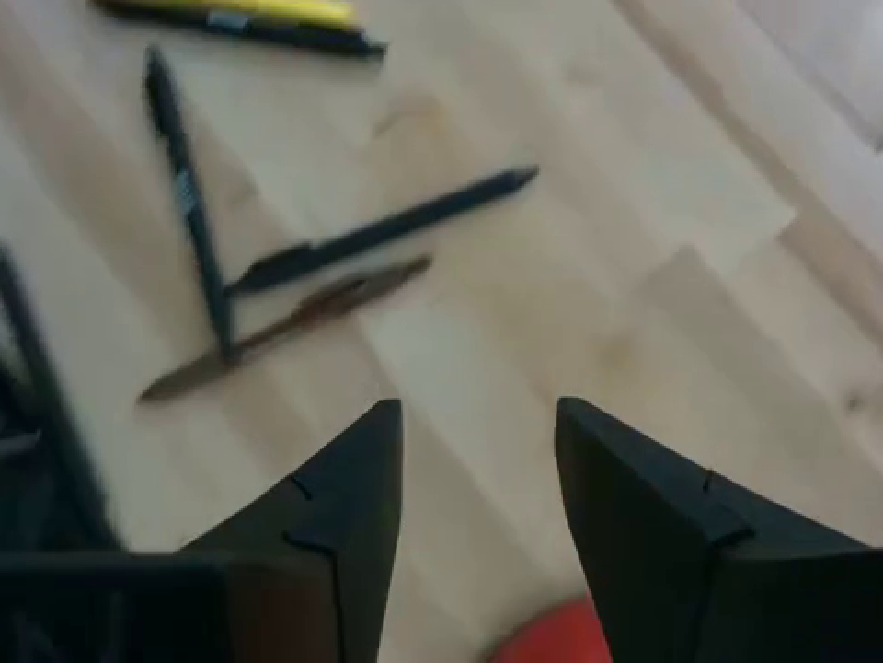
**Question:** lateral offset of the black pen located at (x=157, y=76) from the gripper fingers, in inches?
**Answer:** 5.6 inches to the left

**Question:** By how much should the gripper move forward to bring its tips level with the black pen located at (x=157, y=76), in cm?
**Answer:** 20.8 centimeters

